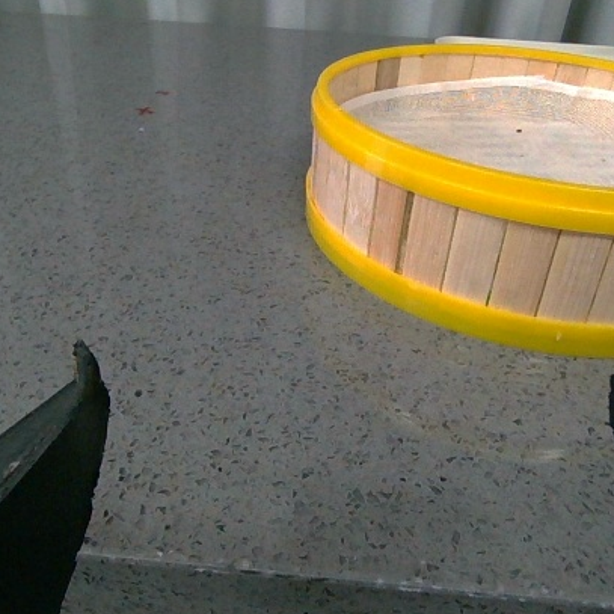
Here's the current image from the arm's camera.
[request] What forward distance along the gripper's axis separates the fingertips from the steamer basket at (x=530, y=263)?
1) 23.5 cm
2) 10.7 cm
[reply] 2) 10.7 cm
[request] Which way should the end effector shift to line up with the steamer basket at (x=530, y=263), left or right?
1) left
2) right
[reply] 2) right
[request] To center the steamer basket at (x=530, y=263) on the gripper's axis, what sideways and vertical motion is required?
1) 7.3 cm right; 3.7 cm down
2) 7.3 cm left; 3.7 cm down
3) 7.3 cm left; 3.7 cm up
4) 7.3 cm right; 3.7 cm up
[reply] 1) 7.3 cm right; 3.7 cm down
